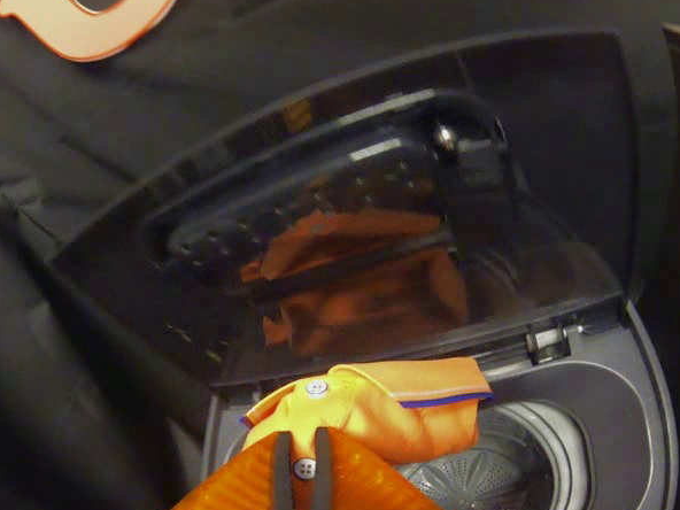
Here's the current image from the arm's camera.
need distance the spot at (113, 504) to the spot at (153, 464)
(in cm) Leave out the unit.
13.3
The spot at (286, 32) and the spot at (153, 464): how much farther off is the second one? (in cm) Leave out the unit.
11.3
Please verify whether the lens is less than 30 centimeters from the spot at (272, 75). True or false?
False.
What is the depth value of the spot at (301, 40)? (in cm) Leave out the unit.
40.5
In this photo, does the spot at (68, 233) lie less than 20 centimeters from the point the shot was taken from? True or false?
False.
